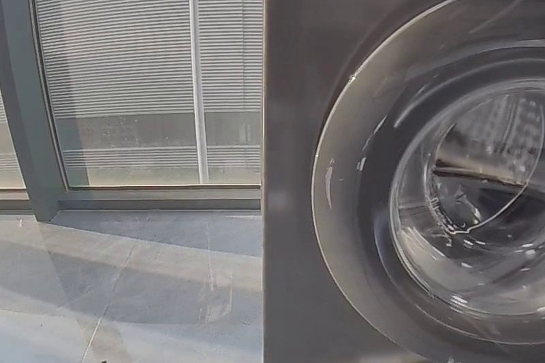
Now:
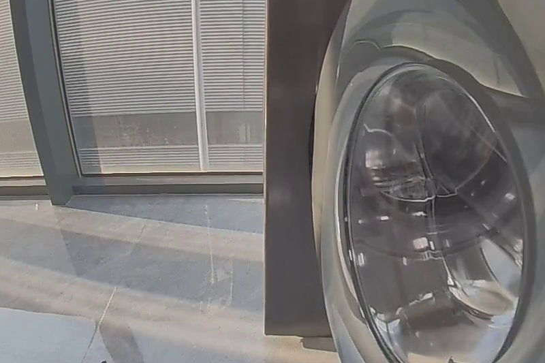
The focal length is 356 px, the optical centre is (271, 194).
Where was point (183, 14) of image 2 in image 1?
[181, 13]
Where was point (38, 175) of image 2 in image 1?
[21, 188]
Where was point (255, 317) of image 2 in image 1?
[253, 357]
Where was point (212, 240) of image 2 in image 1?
[207, 264]
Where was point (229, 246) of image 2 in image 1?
[227, 271]
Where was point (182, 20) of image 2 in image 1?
[180, 19]
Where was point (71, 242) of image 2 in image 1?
[57, 264]
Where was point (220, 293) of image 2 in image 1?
[215, 328]
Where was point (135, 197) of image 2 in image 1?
[125, 213]
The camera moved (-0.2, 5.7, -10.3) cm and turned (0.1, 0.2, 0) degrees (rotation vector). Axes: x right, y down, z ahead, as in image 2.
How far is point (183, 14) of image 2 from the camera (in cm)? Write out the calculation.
In image 1: (181, 13)
Lens distortion: too large to triangulate
Depth by eye: about 110.2 cm
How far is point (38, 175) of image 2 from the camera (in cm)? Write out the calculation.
In image 1: (21, 188)
Lens distortion: too large to triangulate
Depth by eye: about 131.9 cm
